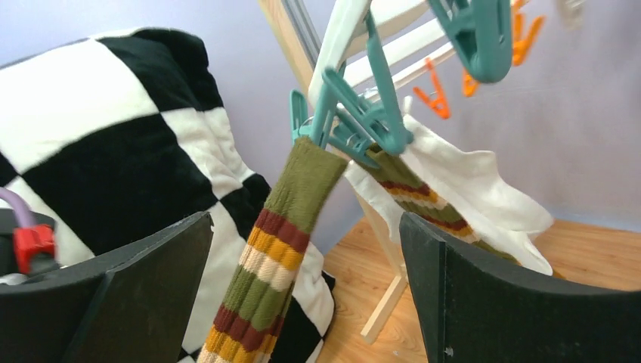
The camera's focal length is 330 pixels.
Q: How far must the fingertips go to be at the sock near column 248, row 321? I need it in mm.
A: 63 millimetres
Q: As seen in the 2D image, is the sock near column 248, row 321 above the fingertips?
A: no
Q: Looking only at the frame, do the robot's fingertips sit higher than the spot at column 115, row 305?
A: yes
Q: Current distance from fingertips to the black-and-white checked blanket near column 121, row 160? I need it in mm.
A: 329 millimetres
